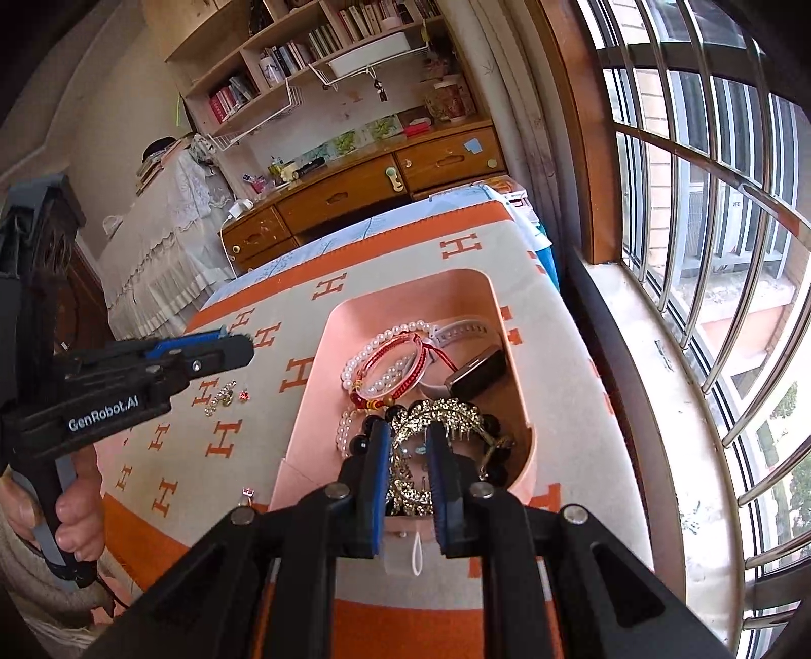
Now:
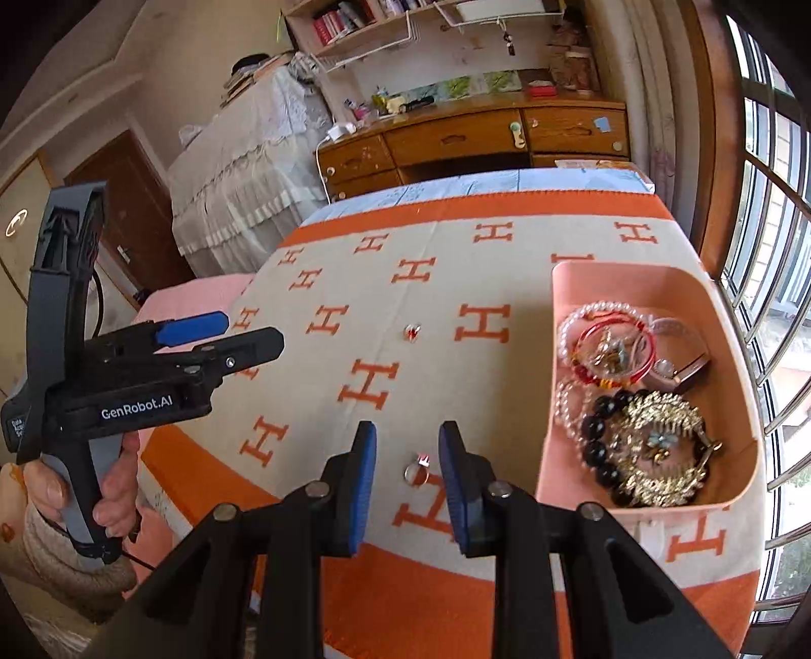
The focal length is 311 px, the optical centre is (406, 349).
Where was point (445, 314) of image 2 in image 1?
[278, 371]
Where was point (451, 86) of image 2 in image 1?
[338, 143]
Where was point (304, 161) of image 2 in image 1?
[213, 243]
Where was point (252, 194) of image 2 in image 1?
[171, 281]
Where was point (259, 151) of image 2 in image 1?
[172, 238]
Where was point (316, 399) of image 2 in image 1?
[193, 458]
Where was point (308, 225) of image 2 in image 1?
[204, 309]
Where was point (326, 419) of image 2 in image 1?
[198, 473]
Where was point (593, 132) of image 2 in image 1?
[466, 156]
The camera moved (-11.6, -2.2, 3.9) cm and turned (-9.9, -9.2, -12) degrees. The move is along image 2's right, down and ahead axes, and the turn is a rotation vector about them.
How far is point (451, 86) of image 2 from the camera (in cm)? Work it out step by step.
Match in image 1: (338, 143)
Lens distortion: too large to triangulate
Depth ≈ 106.6 cm
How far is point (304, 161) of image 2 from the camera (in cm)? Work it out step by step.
Match in image 1: (213, 243)
Lens distortion: too large to triangulate
Depth ≈ 115.8 cm
